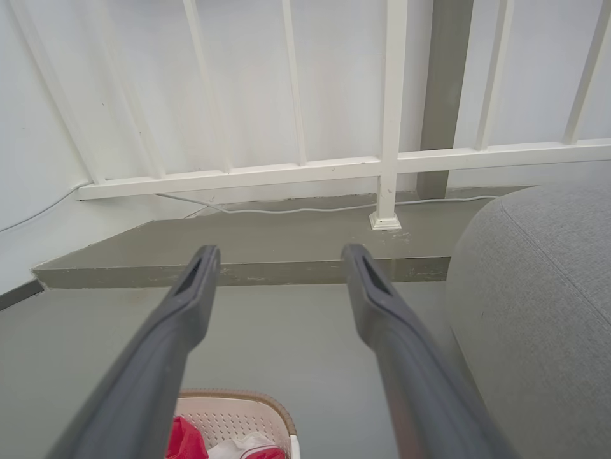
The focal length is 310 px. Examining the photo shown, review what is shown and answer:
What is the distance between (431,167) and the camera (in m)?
0.73

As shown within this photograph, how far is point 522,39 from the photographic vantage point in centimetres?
76.1

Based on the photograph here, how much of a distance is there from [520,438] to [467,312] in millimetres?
152

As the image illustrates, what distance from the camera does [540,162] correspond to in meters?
0.71

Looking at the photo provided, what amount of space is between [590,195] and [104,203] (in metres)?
1.03

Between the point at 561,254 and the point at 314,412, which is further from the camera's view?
the point at 314,412

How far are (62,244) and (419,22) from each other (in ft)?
3.72

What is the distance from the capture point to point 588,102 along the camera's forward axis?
2.177ft

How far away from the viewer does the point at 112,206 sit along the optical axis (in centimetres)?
87.7

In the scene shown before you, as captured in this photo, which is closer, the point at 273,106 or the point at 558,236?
the point at 558,236

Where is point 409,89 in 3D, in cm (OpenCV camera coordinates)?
(28.4, -38.4, 88.4)

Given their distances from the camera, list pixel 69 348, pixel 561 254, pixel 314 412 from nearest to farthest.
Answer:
pixel 561 254 → pixel 314 412 → pixel 69 348

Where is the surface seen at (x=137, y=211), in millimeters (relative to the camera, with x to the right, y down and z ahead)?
(-531, -56, 935)

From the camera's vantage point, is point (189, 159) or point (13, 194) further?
point (189, 159)

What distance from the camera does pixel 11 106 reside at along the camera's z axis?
0.63 meters

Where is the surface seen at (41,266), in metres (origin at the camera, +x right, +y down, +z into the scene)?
(-0.745, 0.106, 0.791)

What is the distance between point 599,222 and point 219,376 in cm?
58.8

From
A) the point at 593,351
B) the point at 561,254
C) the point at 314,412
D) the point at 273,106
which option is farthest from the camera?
the point at 273,106

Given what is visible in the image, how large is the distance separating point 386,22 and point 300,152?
29.8cm

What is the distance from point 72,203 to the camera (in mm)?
796

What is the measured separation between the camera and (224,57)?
0.84 metres

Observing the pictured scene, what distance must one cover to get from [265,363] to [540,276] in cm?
45.7

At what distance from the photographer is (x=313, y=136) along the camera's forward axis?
94.9cm
